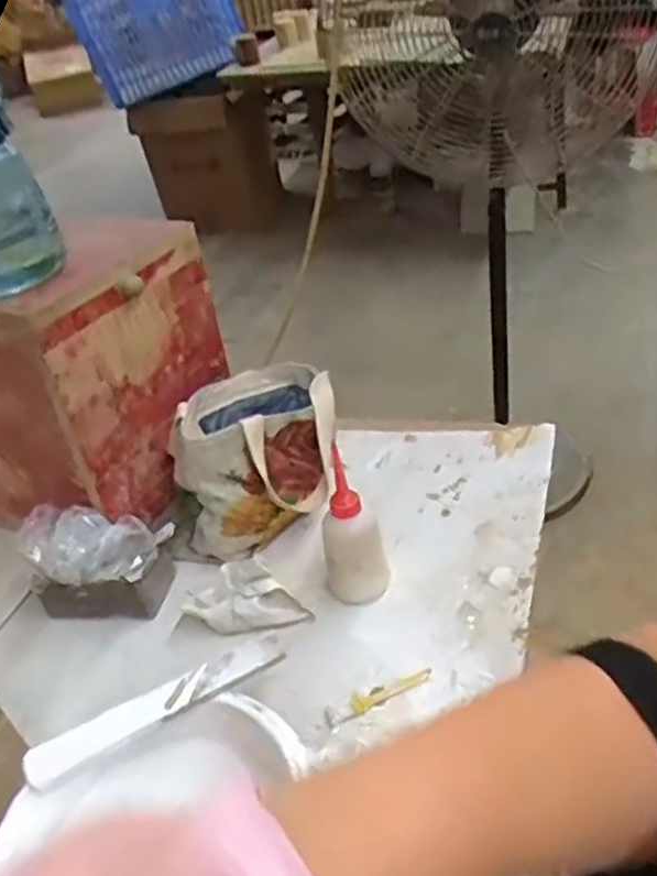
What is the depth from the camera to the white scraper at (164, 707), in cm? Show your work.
Edges: (25, 777), (277, 637)
Real size across the view ≈ 22.2 cm
Size in pixels = √((277 − 25)² + (777 − 637)²) = 288 px
Focal length ≈ 770 px
Depth = focal length × real size ÷ size in pixels = 770 × 22.2 ÷ 288 = 59.4 cm
